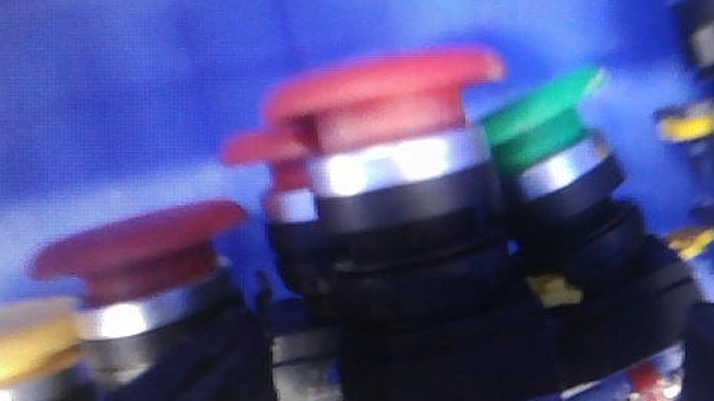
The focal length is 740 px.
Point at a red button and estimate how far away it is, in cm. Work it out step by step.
Position in the image: (142, 257)
Endpoints: (132, 217), (151, 295)
Span in pixels = √((151 − 132)² + (295 − 217)²) = 80 px
True span ≈ 1.4 cm
Distance = focal length × true span ÷ span in pixels = 740 × 1.4 ÷ 80 = 12.9 cm
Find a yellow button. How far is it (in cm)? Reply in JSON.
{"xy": [29, 333], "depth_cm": 13.5}
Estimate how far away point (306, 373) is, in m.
0.135
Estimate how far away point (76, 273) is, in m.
0.125
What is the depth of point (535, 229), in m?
0.134
